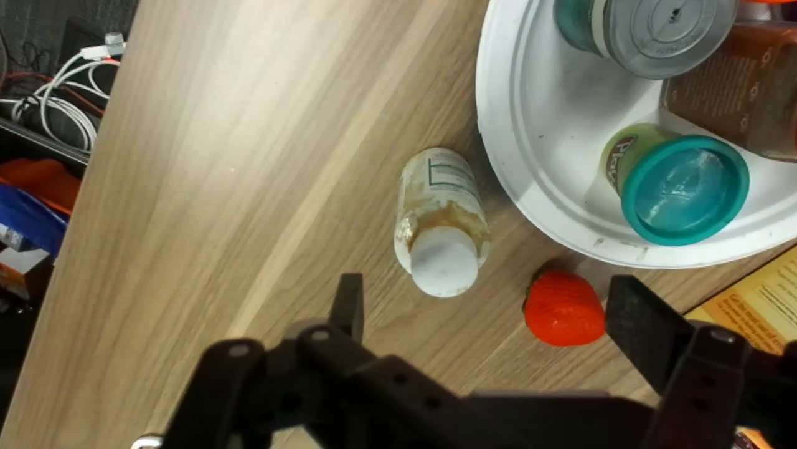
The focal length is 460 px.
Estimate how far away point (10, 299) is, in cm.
121.5
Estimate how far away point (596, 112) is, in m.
0.239
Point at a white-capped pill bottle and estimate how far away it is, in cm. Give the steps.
Position in the image: (444, 212)
Endpoints: (393, 236), (483, 210)
Size in pixels = sqrt((483 - 393)^2 + (236 - 210)^2) = 94 px
Actual size: about 3.9 cm
Distance = focal length * actual size / size in pixels = 460 * 3.9 / 94 = 19.1 cm
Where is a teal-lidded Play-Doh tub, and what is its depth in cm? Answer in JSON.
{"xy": [682, 188], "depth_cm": 20.4}
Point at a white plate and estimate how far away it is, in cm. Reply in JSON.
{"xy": [542, 163], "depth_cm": 24.4}
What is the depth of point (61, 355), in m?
0.347
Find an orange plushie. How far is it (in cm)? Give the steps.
Position in the image: (563, 308)
Endpoints: (563, 269), (563, 347)
Size in pixels = 347 - 269 = 78 px
Actual size: about 4.4 cm
Distance = focal length * actual size / size in pixels = 460 * 4.4 / 78 = 25.9 cm
